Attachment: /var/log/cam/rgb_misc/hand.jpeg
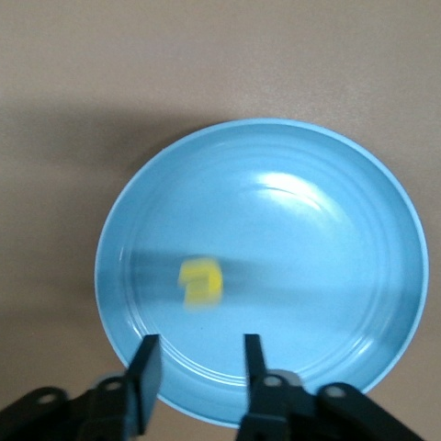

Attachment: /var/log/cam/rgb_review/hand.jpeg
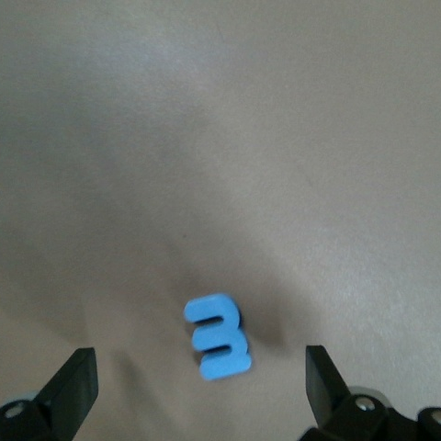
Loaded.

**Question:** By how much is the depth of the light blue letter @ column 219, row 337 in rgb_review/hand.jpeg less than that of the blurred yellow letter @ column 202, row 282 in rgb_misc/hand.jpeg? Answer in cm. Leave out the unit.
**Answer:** 5.9

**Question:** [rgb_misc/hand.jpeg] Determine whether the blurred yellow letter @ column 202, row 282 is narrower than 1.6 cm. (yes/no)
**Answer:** No.

